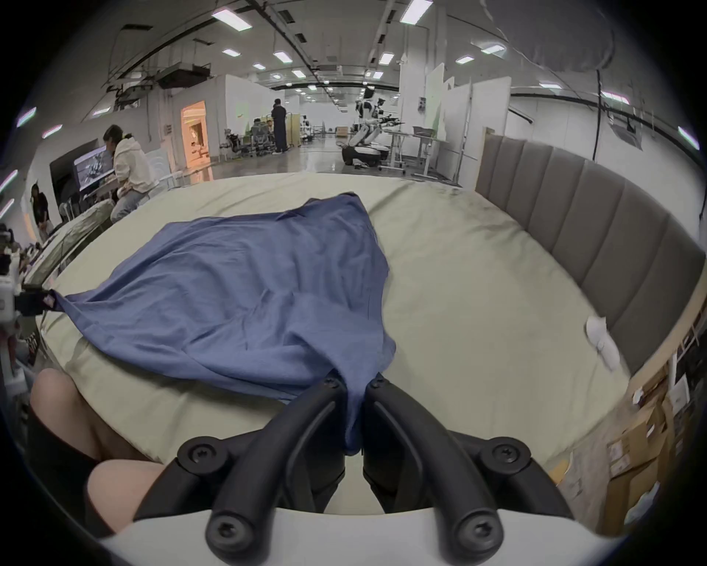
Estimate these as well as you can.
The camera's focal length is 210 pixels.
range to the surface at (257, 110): 210 inches
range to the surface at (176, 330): 9 inches
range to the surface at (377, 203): 24 inches
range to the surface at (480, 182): 35 inches
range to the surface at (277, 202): 23 inches
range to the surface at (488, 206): 30 inches
